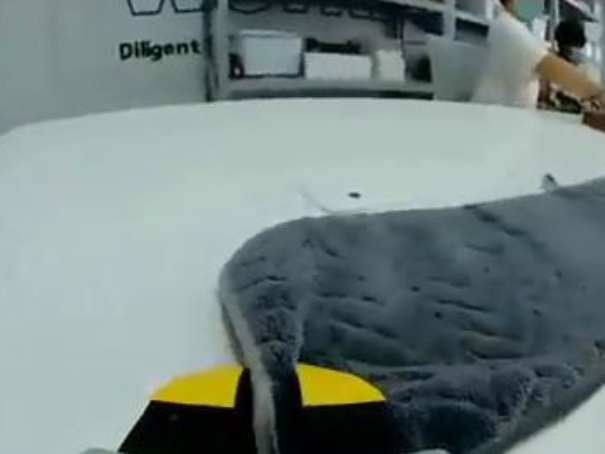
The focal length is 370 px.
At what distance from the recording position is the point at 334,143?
0.455m

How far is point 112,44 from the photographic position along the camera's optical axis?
6.234ft

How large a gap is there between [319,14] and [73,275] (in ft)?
8.787

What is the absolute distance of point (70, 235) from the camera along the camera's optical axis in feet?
0.709

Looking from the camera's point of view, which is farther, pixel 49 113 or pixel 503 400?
pixel 49 113

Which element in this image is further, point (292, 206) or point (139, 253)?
point (292, 206)

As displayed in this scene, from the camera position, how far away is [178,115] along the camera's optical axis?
2.087 feet

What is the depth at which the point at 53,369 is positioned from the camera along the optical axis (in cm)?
11.7

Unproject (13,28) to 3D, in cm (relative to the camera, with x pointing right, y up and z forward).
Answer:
(-175.6, 121.3, 149.3)

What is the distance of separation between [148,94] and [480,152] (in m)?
2.236

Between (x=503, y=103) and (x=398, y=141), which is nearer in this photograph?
(x=398, y=141)

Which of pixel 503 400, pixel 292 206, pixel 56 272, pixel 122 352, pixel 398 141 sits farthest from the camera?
pixel 398 141

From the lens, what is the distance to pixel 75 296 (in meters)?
0.161

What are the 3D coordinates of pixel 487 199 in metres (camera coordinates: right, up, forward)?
(0.166, 0.022, 0.300)

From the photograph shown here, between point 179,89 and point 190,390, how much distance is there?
96.69 inches

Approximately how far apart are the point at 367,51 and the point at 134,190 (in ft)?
9.002

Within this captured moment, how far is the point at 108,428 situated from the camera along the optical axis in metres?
0.099

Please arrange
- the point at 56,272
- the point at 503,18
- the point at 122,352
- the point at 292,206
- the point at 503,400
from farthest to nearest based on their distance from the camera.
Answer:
the point at 503,18 > the point at 292,206 > the point at 56,272 > the point at 122,352 > the point at 503,400

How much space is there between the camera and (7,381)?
104mm

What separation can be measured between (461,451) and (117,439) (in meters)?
0.113

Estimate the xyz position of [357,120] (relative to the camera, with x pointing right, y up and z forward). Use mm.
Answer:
(97, 181, 614)

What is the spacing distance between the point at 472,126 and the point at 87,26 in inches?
89.15

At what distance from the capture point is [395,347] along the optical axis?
0.135m
